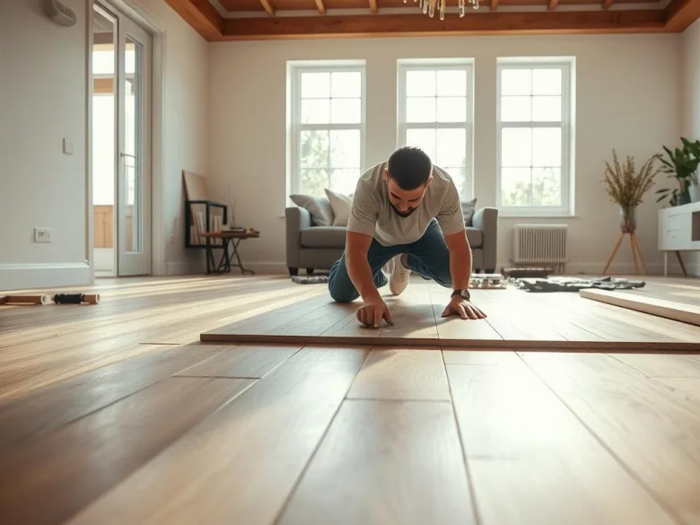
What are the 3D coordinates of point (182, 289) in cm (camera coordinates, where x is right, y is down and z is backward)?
(-116, 19, -393)

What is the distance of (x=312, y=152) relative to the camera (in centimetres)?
748

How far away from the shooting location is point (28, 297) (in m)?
2.83

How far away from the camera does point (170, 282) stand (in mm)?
4889

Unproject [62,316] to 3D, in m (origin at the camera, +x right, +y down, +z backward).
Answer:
(-1.13, 0.21, -2.27)

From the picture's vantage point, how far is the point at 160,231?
244 inches

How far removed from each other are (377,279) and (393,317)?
0.82m

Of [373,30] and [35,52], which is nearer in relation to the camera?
[35,52]

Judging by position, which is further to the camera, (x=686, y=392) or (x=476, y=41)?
(x=476, y=41)

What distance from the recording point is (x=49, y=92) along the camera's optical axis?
4.29 m

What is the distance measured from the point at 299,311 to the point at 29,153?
294 centimetres

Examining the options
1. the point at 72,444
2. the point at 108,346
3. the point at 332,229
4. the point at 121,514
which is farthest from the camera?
the point at 332,229

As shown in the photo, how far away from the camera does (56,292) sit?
360 centimetres

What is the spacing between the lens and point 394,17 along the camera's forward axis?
684cm

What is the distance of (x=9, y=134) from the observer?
3.96 meters

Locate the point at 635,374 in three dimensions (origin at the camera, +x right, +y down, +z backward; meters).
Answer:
(0.61, 0.24, -1.12)

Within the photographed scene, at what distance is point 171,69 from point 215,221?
1779 millimetres

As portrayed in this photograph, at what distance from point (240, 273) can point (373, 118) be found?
2611mm

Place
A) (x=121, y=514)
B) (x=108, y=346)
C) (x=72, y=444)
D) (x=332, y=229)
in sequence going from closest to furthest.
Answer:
(x=121, y=514), (x=72, y=444), (x=108, y=346), (x=332, y=229)

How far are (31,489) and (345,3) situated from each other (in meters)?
7.10

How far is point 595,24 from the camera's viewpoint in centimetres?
653

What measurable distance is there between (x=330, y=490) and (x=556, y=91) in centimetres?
743

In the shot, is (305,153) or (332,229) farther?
(305,153)
